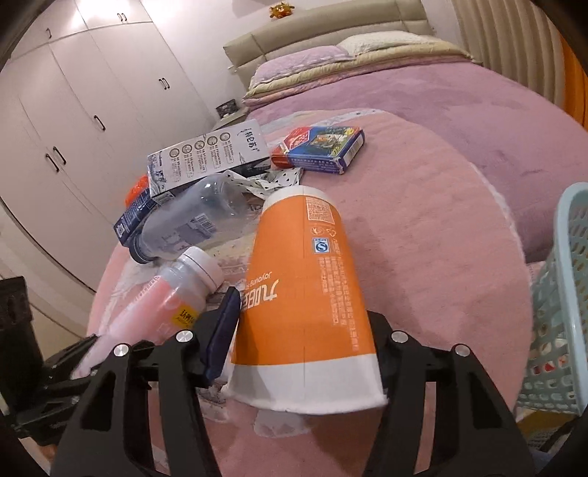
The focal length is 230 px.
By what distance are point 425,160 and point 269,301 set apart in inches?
7.04

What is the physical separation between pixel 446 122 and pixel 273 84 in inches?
45.90

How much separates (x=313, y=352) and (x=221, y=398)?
0.103m

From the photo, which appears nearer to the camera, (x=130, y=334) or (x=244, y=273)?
(x=130, y=334)

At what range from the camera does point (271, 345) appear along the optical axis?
0.078 meters

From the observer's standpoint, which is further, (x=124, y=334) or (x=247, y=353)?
(x=124, y=334)

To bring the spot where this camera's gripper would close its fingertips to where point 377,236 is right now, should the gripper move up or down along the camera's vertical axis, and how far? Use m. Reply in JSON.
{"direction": "up", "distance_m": 0.038}

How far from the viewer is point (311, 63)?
1.182 meters

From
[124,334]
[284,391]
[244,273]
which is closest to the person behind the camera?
[284,391]

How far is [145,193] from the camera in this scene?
0.783ft

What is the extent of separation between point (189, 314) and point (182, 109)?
2168 millimetres

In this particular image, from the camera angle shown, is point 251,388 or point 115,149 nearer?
point 251,388

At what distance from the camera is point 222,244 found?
212 millimetres

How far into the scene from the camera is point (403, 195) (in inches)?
6.26

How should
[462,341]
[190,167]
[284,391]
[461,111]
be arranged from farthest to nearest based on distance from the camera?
1. [461,111]
2. [190,167]
3. [462,341]
4. [284,391]

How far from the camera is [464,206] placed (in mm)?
130

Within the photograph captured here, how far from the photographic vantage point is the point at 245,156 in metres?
0.212

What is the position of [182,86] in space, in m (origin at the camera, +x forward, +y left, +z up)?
(1.656, 1.090, 1.500)

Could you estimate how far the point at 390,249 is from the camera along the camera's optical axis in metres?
0.139

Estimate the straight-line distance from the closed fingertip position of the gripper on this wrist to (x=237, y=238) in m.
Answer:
0.102

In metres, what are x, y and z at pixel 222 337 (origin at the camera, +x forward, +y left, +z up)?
(0.081, 0.028, -0.039)

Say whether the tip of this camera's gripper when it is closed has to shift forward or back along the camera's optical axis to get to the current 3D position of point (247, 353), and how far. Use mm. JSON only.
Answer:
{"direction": "back", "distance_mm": 46}

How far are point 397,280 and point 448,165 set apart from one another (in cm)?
11.9

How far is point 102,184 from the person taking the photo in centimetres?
87.0

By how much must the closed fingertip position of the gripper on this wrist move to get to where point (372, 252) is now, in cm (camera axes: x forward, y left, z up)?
(1.4, -5.1, 2.7)

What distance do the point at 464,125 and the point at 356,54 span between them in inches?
43.16

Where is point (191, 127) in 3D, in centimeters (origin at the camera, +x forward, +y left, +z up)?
(175.9, 94.2, 102.9)
